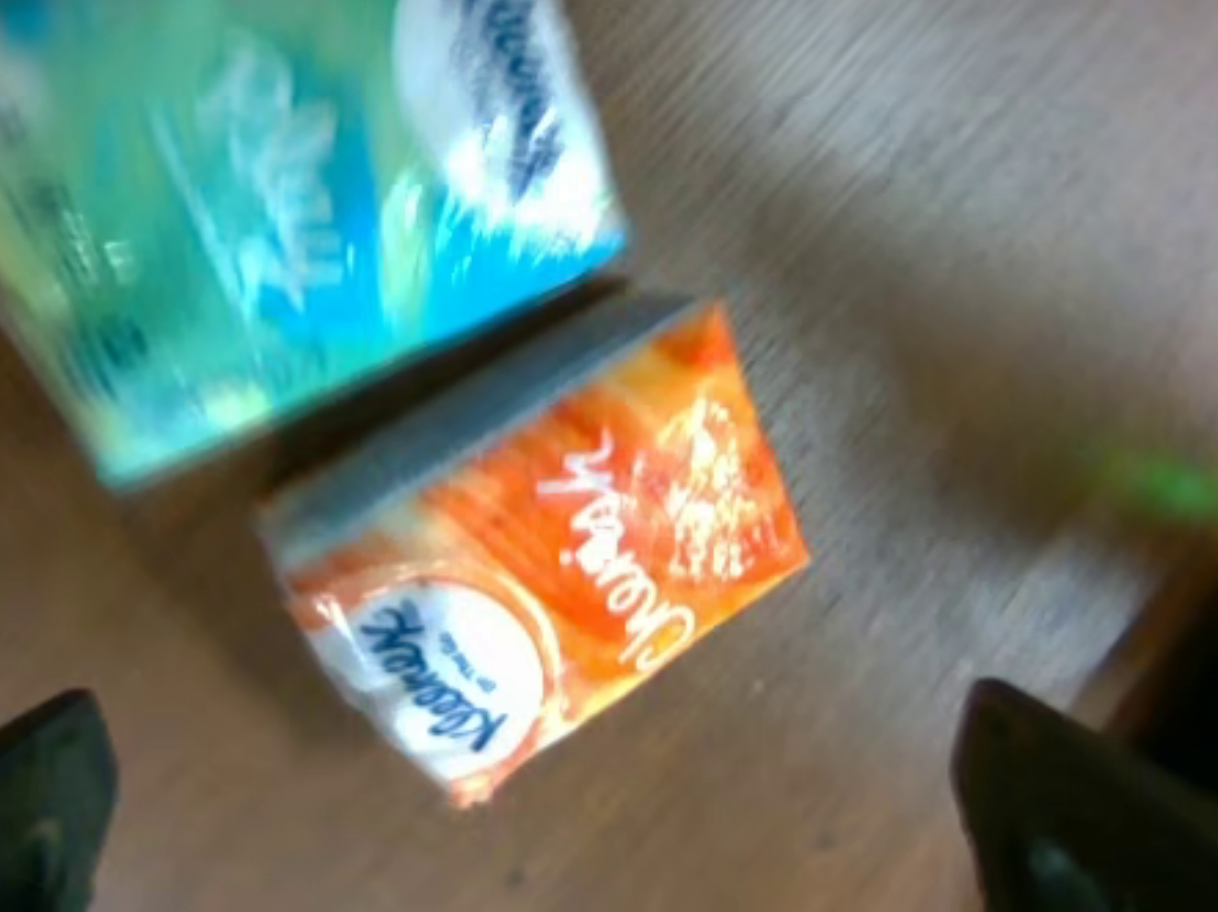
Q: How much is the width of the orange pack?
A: Best guess: 7.3 cm.
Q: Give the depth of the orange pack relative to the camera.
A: It's 12.6 cm away.
